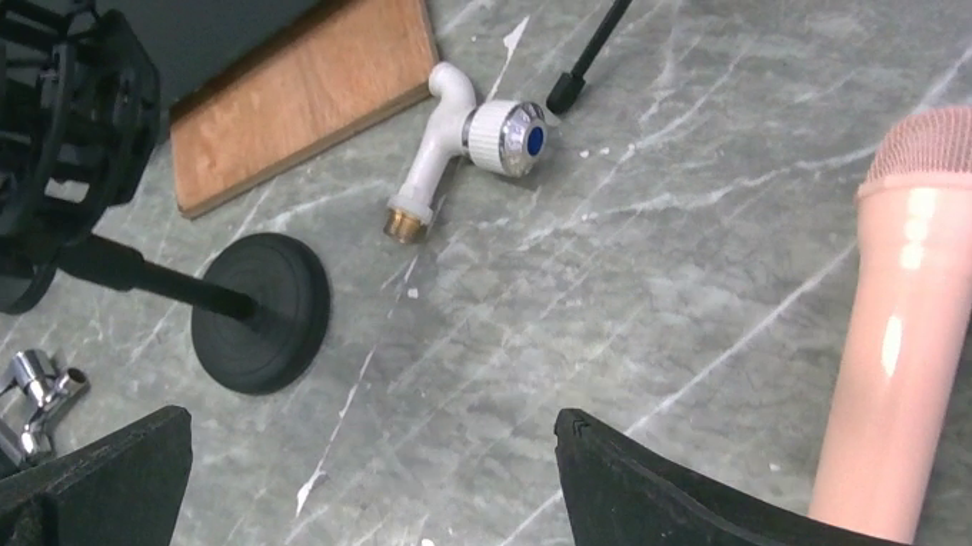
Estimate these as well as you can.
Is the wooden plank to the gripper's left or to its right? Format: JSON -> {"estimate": "left"}
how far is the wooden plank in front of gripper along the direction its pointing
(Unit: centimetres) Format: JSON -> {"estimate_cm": 31.5}
